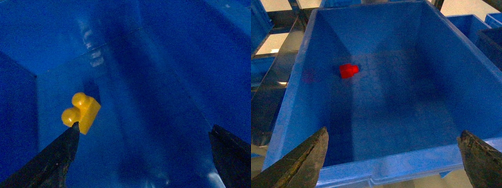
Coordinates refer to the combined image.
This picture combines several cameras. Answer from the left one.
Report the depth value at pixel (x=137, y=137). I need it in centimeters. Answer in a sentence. In camera coordinates, pixel (x=137, y=137) has a depth of 27.8 cm.
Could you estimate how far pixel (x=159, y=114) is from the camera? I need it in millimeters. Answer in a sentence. Pixel (x=159, y=114) has a depth from the camera of 287 mm.
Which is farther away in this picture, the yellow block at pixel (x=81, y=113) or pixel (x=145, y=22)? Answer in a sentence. Given the yellow block at pixel (x=81, y=113) and pixel (x=145, y=22), the farther one from the lens is pixel (x=145, y=22).
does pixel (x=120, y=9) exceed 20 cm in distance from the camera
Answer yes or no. Yes
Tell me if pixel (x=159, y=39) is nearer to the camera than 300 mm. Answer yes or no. No
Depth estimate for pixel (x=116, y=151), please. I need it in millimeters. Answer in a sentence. The range from the camera to pixel (x=116, y=151) is 275 mm.
